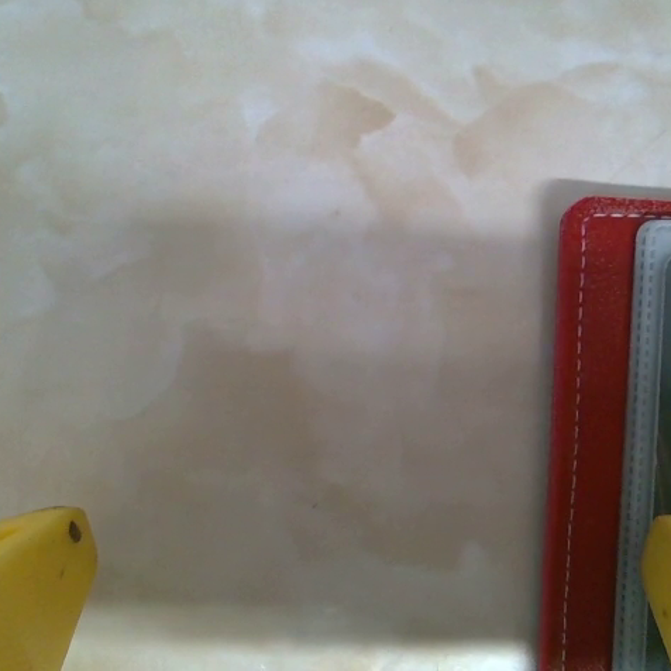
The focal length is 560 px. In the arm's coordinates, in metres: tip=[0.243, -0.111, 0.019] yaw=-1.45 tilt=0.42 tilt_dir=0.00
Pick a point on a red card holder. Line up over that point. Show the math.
Red card holder: at (596, 241)
Going straight down, the gripper lands at: (366, 519)
Offset right in the image ≈ 0.039 m
Offset up in the image ≈ 0.051 m
Image right, in the arm's axes = (cos(yaw), sin(yaw)) = (cos(-1.45), sin(-1.45)) = (0.121, -0.993)
Image up, in the arm's axes = (-sin(yaw), cos(yaw)) = (0.993, 0.121)
Move = offset right * image right + offset up * image up = 0.039 * (0.121, -0.993) + 0.051 * (0.993, 0.121) = (0.055, -0.033) m
Target = tip + move = (0.243, -0.111) + (0.055, -0.033) = (0.298, -0.144) m
Distance to move = sqrt(0.055^2 + (-0.033)^2) = 0.064 m
Already lined up (within 0.02 m)? 0.064 >= 0.02, so no
